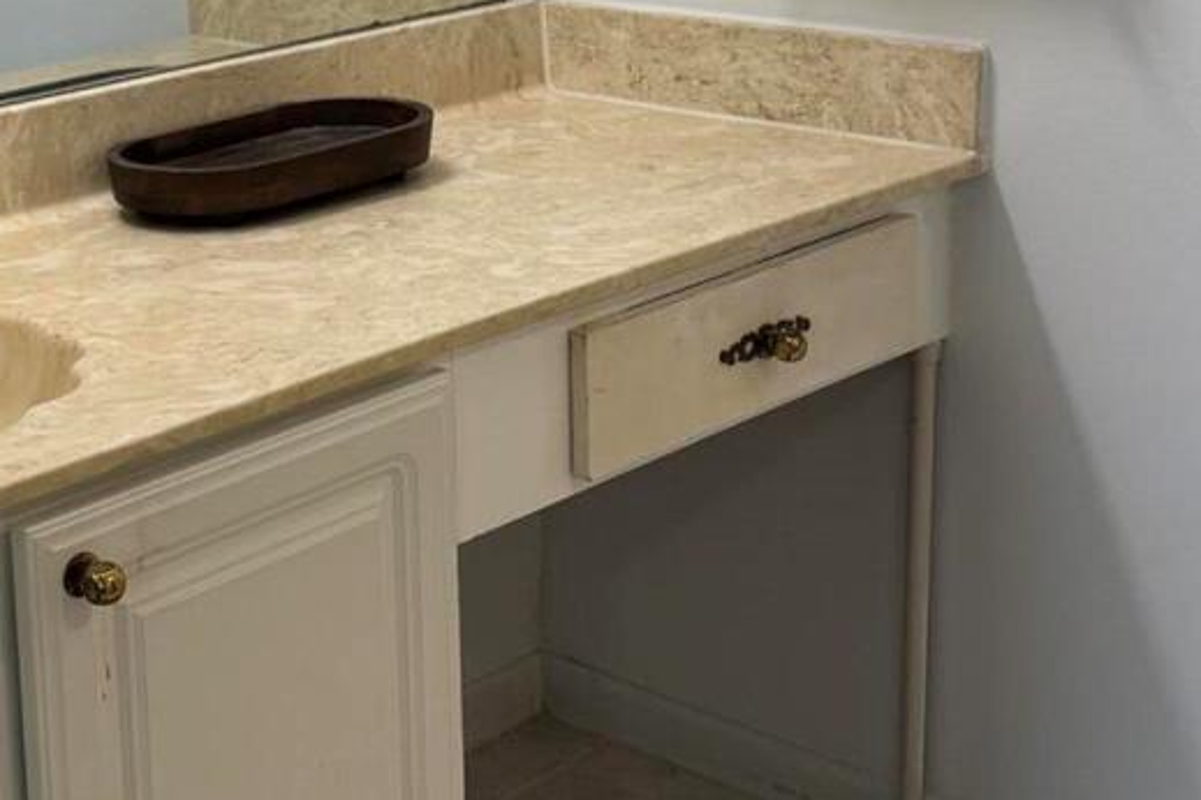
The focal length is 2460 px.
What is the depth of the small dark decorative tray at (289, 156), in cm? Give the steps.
Edges: (114, 202), (433, 127)
Physical size ≈ 30.4 cm
Size in pixels = sqrt((433 - 114)^2 + (202 - 127)^2) = 328 px
Depth = focal length * physical size / size in pixels = 2460 * 30.4 / 328 = 228.0 cm
